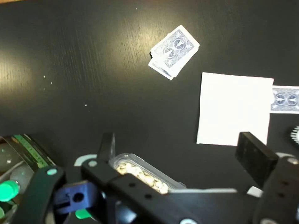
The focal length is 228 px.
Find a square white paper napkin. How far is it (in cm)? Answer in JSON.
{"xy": [234, 109], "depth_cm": 51.7}
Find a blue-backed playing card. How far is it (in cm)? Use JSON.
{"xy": [288, 99], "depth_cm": 52.6}
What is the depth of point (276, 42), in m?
0.53
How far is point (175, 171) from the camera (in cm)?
50.8
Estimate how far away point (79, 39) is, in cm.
50.4
